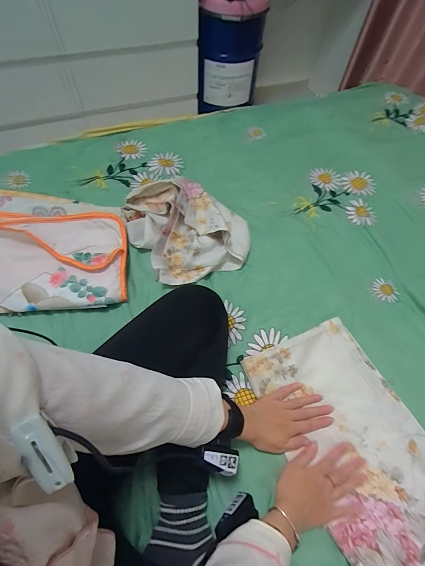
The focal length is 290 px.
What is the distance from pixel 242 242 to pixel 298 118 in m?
0.587

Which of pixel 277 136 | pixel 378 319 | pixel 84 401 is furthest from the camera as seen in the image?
pixel 277 136

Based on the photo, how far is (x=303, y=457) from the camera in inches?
19.33

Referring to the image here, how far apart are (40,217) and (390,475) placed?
0.833 meters

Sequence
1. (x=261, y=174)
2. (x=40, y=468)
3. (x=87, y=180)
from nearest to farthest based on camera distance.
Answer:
(x=40, y=468)
(x=87, y=180)
(x=261, y=174)

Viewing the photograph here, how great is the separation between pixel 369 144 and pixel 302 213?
0.386 metres

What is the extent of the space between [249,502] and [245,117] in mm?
1013

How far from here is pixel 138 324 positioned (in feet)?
1.681

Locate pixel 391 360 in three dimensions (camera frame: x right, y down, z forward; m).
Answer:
(0.356, 0.154, 0.576)

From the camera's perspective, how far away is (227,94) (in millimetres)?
1684

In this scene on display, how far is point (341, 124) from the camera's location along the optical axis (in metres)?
0.960

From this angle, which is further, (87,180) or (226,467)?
(87,180)

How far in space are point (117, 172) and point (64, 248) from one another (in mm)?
278

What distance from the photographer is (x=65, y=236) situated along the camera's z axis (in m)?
0.622

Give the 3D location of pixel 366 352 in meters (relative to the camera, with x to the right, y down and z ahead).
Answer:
(0.313, 0.141, 0.588)

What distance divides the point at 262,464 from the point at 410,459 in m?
0.246

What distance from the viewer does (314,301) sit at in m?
0.635

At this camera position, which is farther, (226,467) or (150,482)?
(150,482)

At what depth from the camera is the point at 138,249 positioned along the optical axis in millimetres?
669

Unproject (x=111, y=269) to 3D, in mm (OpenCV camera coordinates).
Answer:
(-210, -27, 600)

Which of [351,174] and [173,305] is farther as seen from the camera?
[351,174]

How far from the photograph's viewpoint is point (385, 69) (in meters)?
1.598

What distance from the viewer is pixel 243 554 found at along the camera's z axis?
0.335 metres
